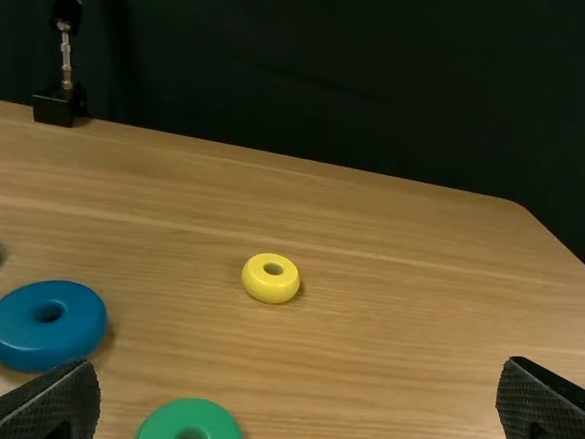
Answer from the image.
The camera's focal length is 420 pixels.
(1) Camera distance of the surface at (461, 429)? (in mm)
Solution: Somewhere near 276 millimeters.
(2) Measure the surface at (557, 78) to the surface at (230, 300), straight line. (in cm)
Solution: About 64.2 centimeters apart.
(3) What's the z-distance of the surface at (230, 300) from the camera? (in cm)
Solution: Depth: 33.4 centimeters.
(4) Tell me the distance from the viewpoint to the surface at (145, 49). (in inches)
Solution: Around 24.8 inches.
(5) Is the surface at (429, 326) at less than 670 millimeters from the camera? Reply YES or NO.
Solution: YES
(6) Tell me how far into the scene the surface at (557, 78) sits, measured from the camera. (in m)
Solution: The depth is 0.660 meters.
